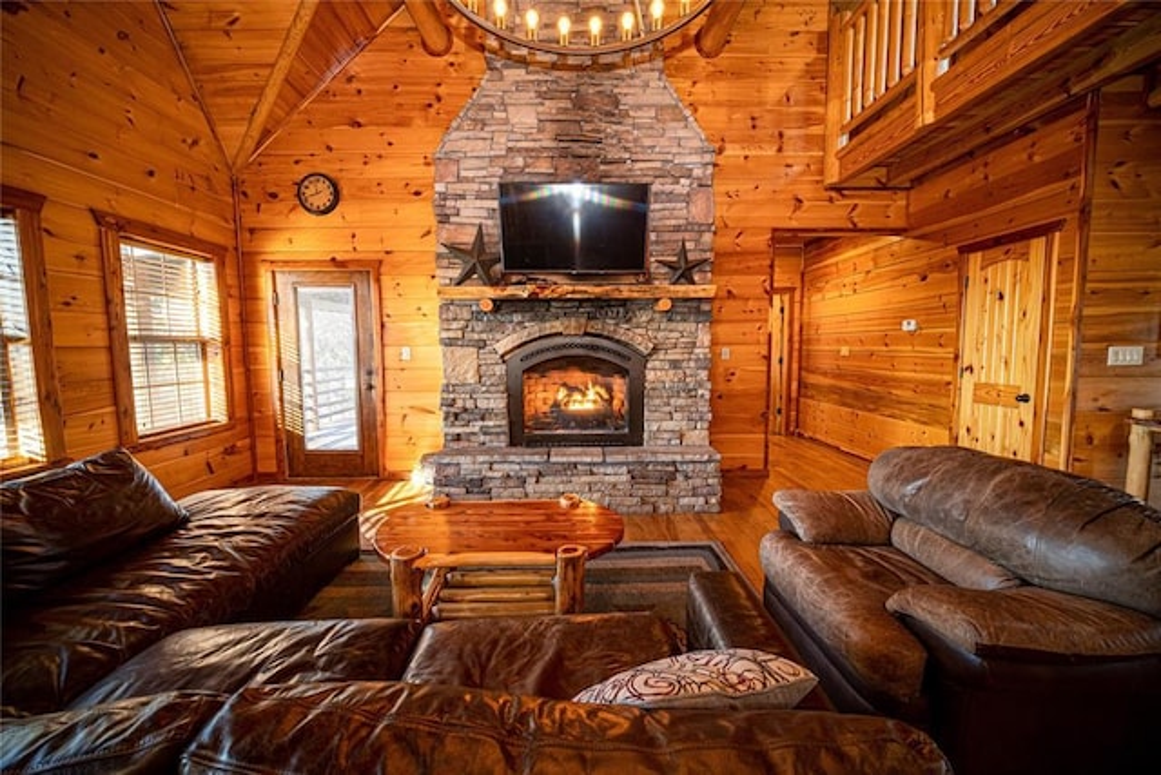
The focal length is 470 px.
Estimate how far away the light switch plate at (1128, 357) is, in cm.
292.6
